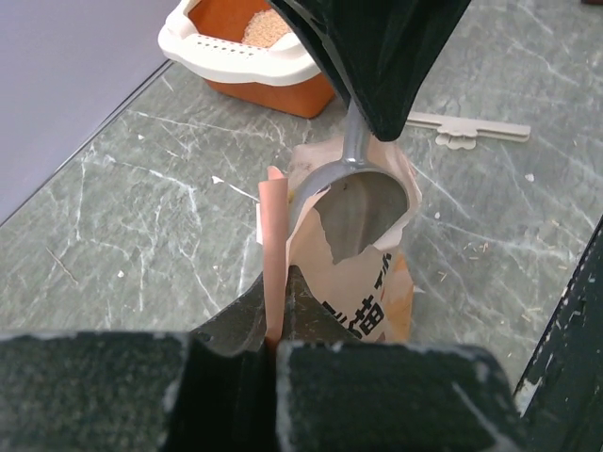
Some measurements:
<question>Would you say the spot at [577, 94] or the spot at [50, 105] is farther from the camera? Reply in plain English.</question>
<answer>The spot at [50, 105], it's more distant.</answer>
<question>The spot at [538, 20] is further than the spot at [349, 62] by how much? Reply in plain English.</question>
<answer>by 350 mm</answer>
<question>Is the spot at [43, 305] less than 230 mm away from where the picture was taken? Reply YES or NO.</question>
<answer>NO</answer>
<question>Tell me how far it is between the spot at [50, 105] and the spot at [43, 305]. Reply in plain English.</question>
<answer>Around 340 mm.</answer>
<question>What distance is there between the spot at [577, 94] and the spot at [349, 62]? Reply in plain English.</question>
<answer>Roughly 420 mm in a straight line.</answer>
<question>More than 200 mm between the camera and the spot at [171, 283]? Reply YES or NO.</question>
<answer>YES</answer>
